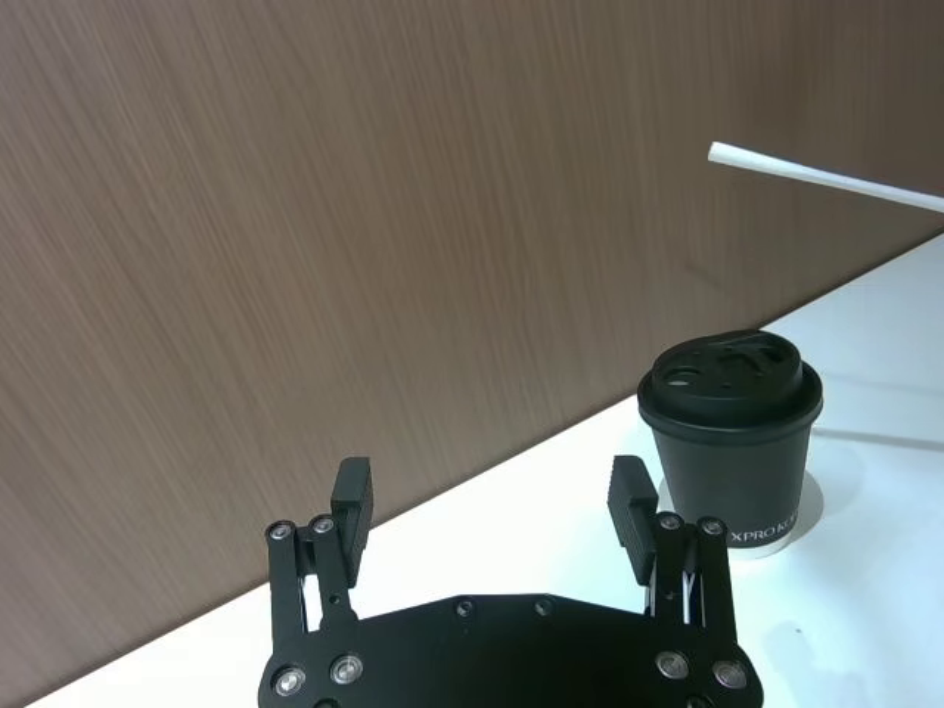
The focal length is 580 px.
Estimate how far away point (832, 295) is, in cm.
55.3
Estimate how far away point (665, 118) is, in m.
0.433
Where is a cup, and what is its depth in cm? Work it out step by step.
Position in the image: (732, 398)
Edges: (642, 416), (805, 453)
Span in the image = √((805 − 642)² + (453 − 416)²) = 167 px
Physical span ≈ 7.9 cm
Depth = focal length × physical span / span in the image = 580 × 7.9 / 167 = 27.4 cm
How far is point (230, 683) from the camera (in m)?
0.333
